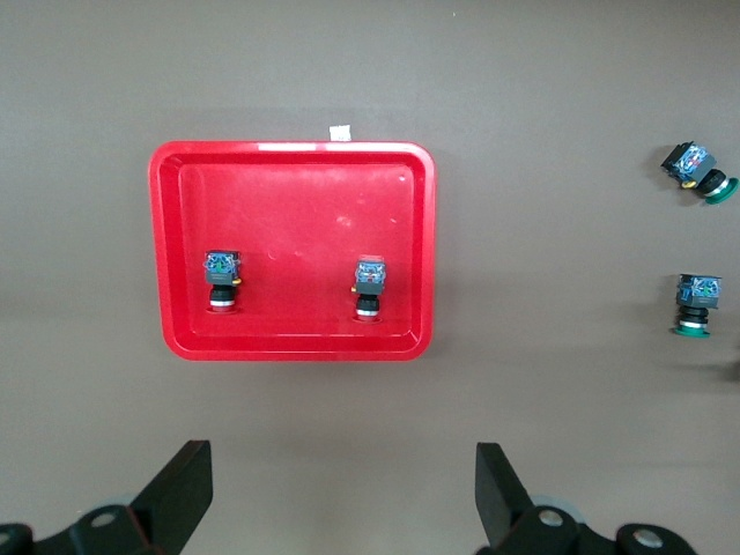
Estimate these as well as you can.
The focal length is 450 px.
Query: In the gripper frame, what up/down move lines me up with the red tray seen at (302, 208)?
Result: up 11.8cm
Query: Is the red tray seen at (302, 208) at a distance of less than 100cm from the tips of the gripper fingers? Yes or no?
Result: yes
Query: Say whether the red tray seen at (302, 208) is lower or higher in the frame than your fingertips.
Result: higher
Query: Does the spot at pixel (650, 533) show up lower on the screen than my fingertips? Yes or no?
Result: yes
